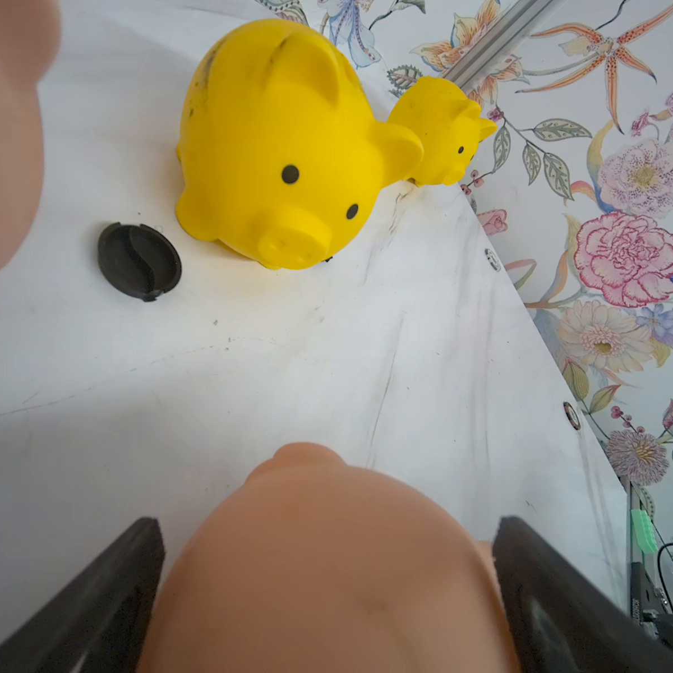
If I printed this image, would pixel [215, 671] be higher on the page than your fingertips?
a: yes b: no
b
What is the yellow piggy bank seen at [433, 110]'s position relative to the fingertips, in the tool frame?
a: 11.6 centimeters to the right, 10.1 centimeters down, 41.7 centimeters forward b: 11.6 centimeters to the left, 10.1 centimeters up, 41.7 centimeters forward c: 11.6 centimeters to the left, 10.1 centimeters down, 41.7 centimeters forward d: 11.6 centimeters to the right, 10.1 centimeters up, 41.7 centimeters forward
d
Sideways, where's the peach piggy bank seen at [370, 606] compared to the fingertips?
0.8 centimeters to the right
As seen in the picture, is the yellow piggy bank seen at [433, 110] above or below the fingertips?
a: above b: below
a
